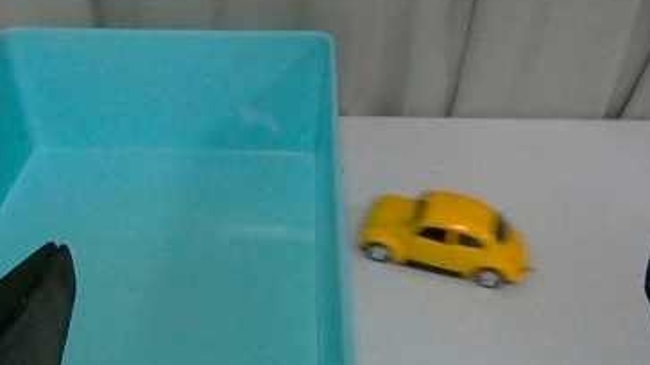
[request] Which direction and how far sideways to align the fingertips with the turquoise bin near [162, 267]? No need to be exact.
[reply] 9 cm left
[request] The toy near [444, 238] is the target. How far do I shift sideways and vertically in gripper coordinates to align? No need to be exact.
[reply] 9 cm right / 23 cm down
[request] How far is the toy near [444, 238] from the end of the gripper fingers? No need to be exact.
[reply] 36 cm
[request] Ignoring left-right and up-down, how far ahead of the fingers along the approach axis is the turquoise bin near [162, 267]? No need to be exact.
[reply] 26 cm
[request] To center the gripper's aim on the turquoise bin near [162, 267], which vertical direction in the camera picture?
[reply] down
